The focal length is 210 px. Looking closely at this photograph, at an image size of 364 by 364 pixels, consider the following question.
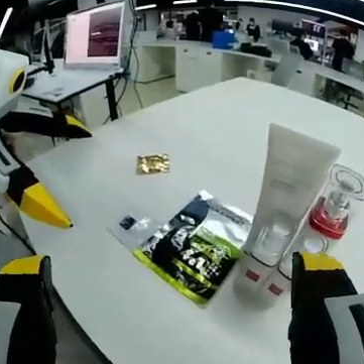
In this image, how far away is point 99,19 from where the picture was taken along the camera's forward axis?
525 mm

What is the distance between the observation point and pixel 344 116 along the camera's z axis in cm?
70.3

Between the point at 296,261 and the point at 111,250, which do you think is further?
the point at 111,250

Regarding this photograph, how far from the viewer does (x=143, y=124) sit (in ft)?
1.899

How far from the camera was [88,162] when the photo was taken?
43.7 cm

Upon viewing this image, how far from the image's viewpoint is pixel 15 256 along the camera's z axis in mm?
222

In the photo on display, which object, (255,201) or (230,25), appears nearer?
(255,201)

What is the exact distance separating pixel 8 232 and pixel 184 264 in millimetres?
305

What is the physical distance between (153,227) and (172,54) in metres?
3.874

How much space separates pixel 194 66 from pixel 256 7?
341.8 centimetres

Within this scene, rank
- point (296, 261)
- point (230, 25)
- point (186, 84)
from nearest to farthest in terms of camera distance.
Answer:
point (296, 261), point (186, 84), point (230, 25)

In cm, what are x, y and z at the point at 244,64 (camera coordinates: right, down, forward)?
(88.4, -158.5, 253.3)

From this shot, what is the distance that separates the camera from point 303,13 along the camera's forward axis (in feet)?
10.319

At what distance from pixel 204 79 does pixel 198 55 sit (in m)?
0.327

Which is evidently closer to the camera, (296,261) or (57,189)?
(296,261)

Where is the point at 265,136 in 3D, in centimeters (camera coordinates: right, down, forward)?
(22.4, -11.7, 53.0)

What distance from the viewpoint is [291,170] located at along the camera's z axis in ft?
0.520

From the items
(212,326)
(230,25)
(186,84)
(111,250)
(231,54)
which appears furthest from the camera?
(230,25)

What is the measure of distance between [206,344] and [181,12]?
556.9 centimetres

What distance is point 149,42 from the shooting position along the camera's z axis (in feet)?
9.987

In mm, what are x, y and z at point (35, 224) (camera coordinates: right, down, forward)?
(-250, 79, 299)

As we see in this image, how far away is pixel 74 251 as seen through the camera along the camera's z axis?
0.271 metres

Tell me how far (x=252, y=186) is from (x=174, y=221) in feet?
0.538
